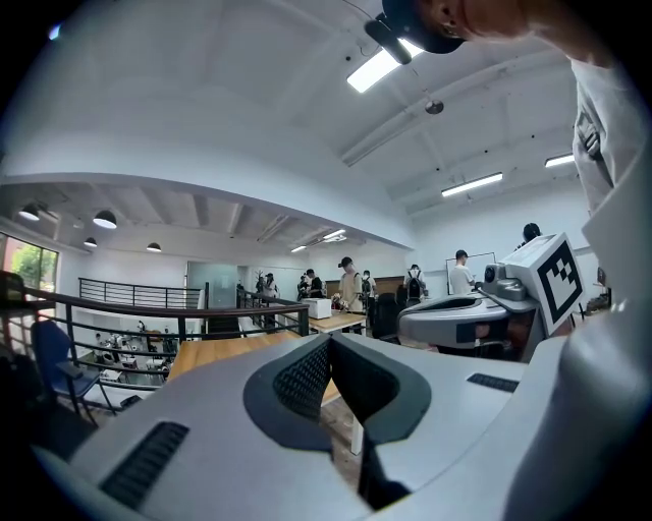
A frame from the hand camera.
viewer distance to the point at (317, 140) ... 7 ft
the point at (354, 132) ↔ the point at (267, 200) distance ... 6 ft
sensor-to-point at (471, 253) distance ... 10 ft
